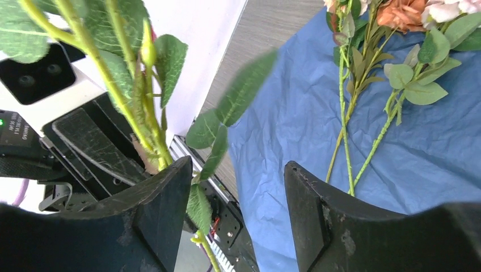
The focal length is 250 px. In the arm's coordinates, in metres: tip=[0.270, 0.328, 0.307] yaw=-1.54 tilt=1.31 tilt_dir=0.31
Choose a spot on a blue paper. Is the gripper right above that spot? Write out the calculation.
Blue paper: at (421, 175)
Spot straight below the gripper: (388, 192)
Gap right in the picture ~ 0.043 m
Gap up in the picture ~ 0.019 m
Picture right, in the arm's axes = (cos(yaw), sin(yaw)) = (cos(-1.54), sin(-1.54)) = (0.031, -1.000)
Picture up, in the arm's axes = (-sin(yaw), cos(yaw)) = (1.000, 0.031)
Move = gap right * picture right + gap up * picture up = 0.043 * (0.031, -1.000) + 0.019 * (1.000, 0.031) = (0.020, -0.042) m
Goal = tip + move = (0.270, 0.328) + (0.020, -0.042) = (0.290, 0.286) m
Length of the move = sqrt(0.020**2 + (-0.042)**2) = 0.047 m
Lined up (within 0.02 m)? 0.047 >= 0.02, so no
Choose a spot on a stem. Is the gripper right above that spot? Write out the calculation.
Stem: at (129, 55)
Spot straight below the gripper: (388, 192)
Gap right in the picture ~ 0.005 m, after correcting for the viewing angle (in raw pixels, the point is left of the landing spot)
Gap up in the picture ~ 0.041 m
Picture right, in the arm's axes = (cos(yaw), sin(yaw)) = (cos(-1.54), sin(-1.54)) = (0.031, -1.000)
Picture up, in the arm's axes = (-sin(yaw), cos(yaw)) = (1.000, 0.031)
Move = gap right * picture right + gap up * picture up = 0.005 * (0.031, -1.000) + 0.041 * (1.000, 0.031) = (0.041, -0.004) m
Goal = tip + move = (0.270, 0.328) + (0.041, -0.004) = (0.311, 0.324) m
Length of the move = sqrt(0.041**2 + (-0.004)**2) = 0.041 m
Lined up (within 0.02 m)? 0.041 >= 0.02, so no
